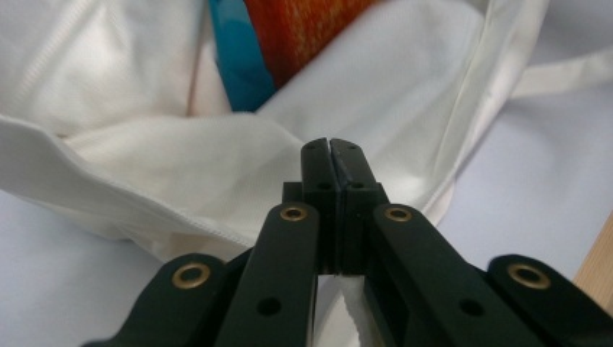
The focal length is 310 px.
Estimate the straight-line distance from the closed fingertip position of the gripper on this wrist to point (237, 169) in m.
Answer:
0.064

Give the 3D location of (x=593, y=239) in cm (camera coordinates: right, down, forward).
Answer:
(17.1, 3.9, 18.6)

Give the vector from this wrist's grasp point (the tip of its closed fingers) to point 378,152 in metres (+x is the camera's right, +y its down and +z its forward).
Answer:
(0.030, -0.014, 0.063)

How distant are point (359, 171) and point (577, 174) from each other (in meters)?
0.201

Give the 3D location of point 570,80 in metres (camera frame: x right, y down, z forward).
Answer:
(0.212, -0.075, 0.250)

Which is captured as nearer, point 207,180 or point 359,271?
point 359,271

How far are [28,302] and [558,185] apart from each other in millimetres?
292

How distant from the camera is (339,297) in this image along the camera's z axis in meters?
0.137

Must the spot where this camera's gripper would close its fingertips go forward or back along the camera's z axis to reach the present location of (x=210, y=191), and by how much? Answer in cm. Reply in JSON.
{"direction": "forward", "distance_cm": 4.3}

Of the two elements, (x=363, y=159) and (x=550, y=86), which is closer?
(x=363, y=159)

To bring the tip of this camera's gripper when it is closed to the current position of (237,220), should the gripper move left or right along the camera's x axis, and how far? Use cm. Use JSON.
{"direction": "left", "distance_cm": 4.3}

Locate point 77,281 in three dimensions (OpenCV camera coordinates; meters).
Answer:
(-0.101, 0.047, 0.137)

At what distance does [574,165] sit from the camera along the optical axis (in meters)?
0.211

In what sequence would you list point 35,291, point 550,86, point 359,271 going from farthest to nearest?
point 550,86
point 35,291
point 359,271

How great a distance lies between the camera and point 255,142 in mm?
161

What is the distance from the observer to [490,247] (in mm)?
173

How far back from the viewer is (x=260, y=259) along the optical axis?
63 mm

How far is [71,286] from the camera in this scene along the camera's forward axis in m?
0.136

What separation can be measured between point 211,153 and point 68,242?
0.076 metres

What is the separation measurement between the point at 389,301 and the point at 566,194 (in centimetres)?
19.5

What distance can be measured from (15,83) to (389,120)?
0.660 ft

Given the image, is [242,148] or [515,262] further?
[242,148]

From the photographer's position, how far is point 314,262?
0.063 metres

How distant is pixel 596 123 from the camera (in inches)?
9.27

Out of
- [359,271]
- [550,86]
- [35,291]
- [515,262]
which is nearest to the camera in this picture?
[515,262]

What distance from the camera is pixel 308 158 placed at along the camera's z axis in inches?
4.11
